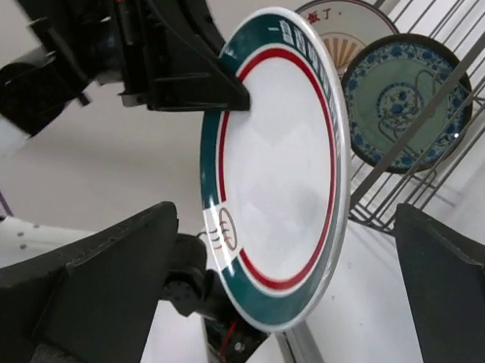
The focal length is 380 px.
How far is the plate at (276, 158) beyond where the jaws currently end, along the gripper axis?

0.072 meters

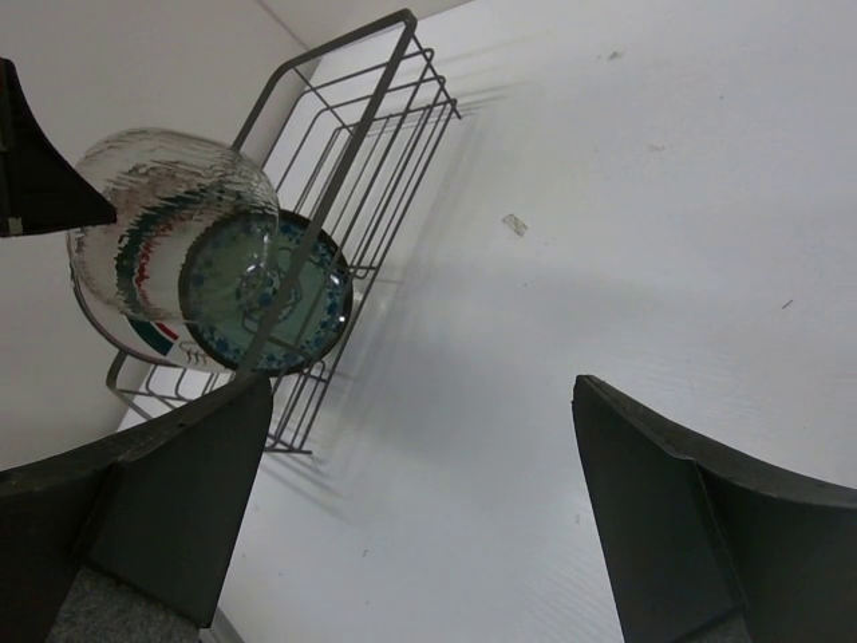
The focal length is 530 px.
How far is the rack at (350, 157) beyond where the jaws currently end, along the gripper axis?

0.286 meters

